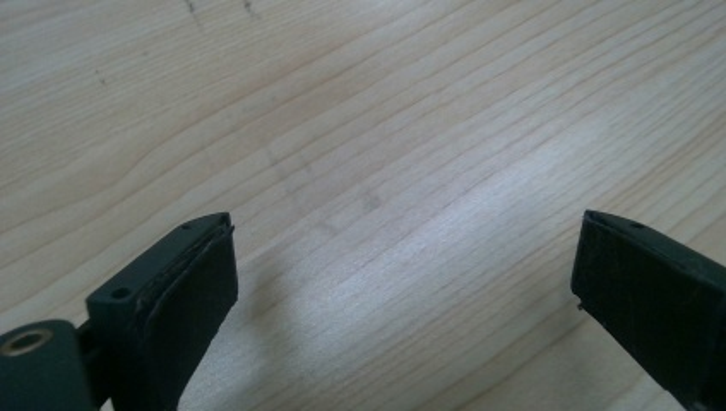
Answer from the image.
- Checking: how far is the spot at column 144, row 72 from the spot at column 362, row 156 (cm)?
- 9.4 centimeters
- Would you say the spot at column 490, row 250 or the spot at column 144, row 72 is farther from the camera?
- The spot at column 144, row 72
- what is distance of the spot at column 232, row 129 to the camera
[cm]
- 13.3 centimeters
